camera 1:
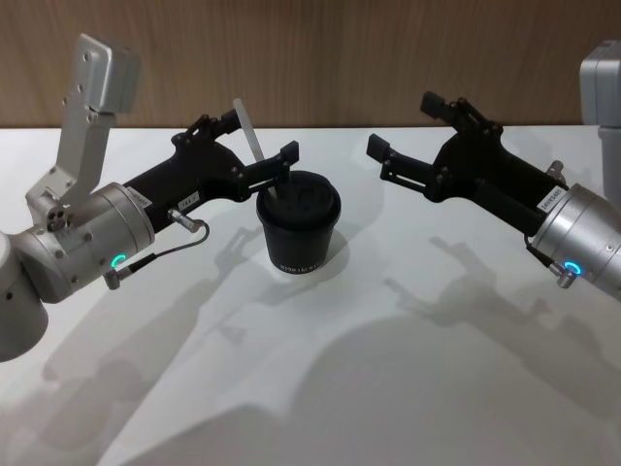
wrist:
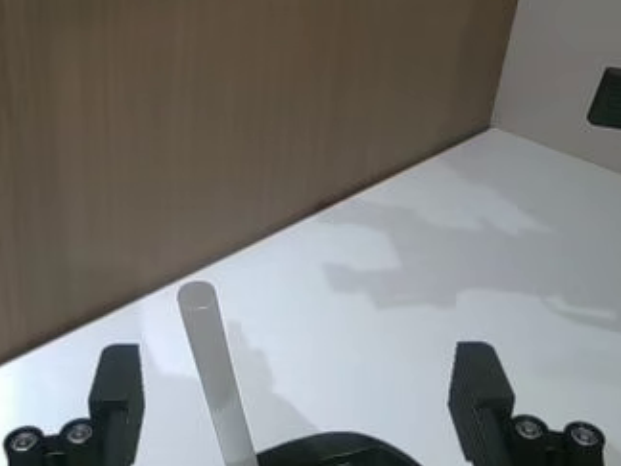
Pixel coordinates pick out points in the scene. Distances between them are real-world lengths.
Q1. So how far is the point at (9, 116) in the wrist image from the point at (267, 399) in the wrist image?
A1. 208 mm

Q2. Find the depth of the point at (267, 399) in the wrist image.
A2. 432 mm

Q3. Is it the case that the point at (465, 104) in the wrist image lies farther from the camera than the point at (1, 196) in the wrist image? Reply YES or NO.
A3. YES

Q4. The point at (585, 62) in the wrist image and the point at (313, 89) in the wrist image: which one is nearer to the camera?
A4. The point at (313, 89) in the wrist image

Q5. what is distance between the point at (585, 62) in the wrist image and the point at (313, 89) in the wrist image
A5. 332 mm

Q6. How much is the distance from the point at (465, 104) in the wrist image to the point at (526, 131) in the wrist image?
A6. 89 mm

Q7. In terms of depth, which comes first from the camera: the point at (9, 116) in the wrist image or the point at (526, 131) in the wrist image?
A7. The point at (9, 116) in the wrist image

